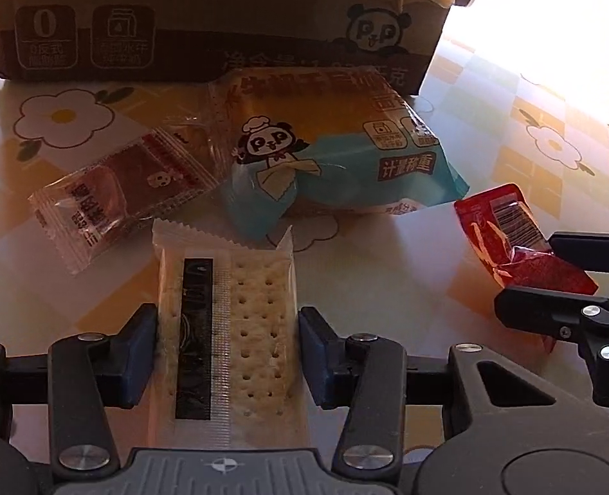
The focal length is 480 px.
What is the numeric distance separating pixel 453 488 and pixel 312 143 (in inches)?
6.37

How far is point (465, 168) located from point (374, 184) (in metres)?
0.110

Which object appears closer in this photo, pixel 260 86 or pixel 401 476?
pixel 401 476

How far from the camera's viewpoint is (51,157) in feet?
0.686

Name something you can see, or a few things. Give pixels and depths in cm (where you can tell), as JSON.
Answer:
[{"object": "panda cartoon", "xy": [268, 140], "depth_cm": 19.7}, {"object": "small clear-wrapped reddish-brown snack", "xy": [126, 192]}]

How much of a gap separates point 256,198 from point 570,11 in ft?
2.978

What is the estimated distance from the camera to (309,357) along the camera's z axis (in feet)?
0.415

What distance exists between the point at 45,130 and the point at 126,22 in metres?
0.075

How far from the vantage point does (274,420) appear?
125mm

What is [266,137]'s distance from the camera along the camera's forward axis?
0.648 feet

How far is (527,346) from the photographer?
20.8cm

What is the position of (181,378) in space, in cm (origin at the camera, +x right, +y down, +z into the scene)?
(-3.3, 3.7, 12.6)

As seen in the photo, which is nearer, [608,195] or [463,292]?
[463,292]

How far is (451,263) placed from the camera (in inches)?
9.10

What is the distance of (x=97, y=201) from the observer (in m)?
0.188

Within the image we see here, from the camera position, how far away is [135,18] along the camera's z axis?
23.0 cm

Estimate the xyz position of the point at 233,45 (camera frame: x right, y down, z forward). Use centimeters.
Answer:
(-3.9, -11.8, 26.2)

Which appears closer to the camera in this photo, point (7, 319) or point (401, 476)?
point (401, 476)
